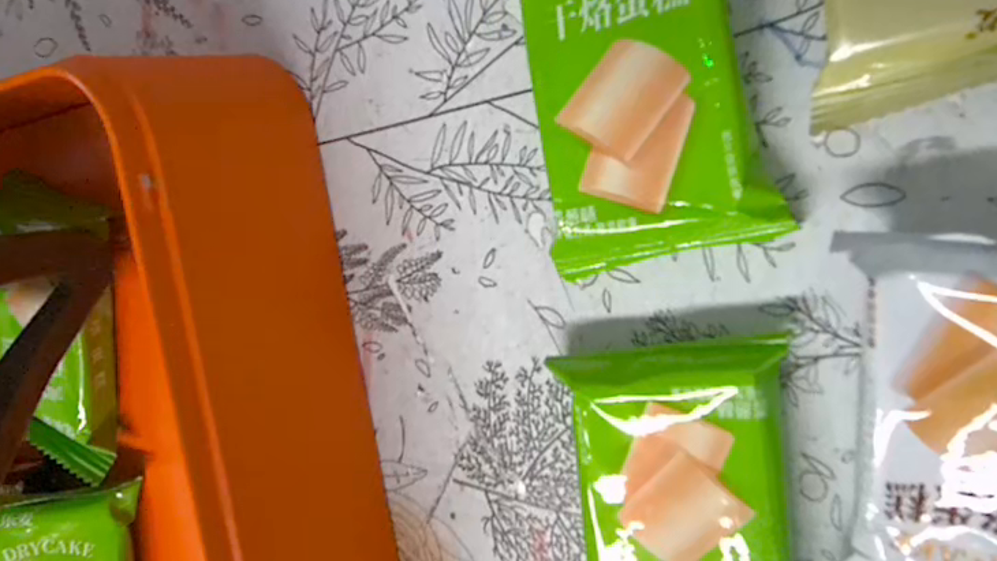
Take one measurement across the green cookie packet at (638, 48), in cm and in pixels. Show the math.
True span ≈ 4.1 cm
Edge pixels: (530, 70), (730, 30)
Apparent span = √((730 - 530)² + (70 - 30)²) = 204 px
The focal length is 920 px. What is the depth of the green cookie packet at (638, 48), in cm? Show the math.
Depth = focal length · true span / apparent span = 920 · 4.1 / 204 = 18.5 cm
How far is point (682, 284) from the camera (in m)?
0.197
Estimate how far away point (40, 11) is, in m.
0.284
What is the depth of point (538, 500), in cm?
22.1
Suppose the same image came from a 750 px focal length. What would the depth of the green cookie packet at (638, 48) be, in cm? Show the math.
Depth = focal length · true span / apparent span = 750 · 4.1 / 204 = 15.1 cm
